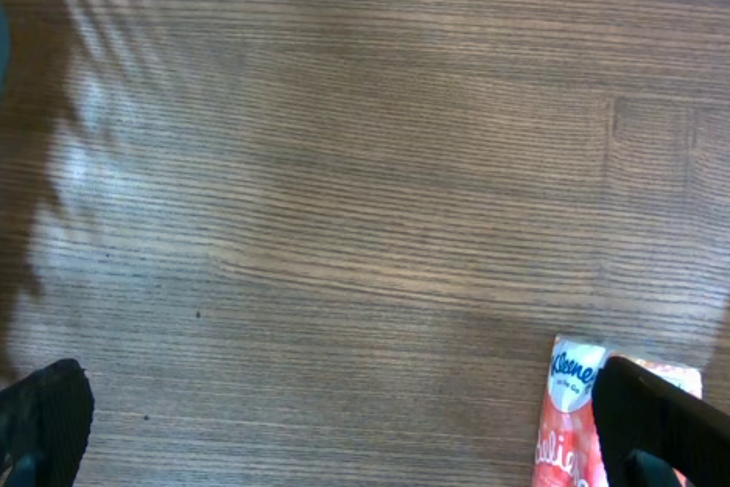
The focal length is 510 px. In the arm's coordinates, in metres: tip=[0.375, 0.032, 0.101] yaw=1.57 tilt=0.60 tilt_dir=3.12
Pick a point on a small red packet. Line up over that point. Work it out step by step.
Small red packet: at (567, 453)
Where the gripper would land: (341, 330)
Error right in the picture: about 0.079 m
Error up in the picture: about -0.039 m
Picture right, in the arm's axes = (cos(yaw), sin(yaw)) = (cos(1.57), sin(1.57)) = (0.001, 1.000)
Picture up, in the arm's axes = (-sin(yaw), cos(yaw)) = (-1.000, 0.001)
Move = error right * picture right + error up * picture up = 0.079 * (0.001, 1.000) + (-0.039) * (-1.000, 0.001) = (0.039, 0.079) m
New position = tip + move = (0.375, 0.032) + (0.039, 0.079) = (0.414, 0.111) m
Length of the move = sqrt(0.039^2 + 0.079^2) = 0.088 m
Lined up before the move (within 0.02 m)? 0.088 >= 0.02, so no
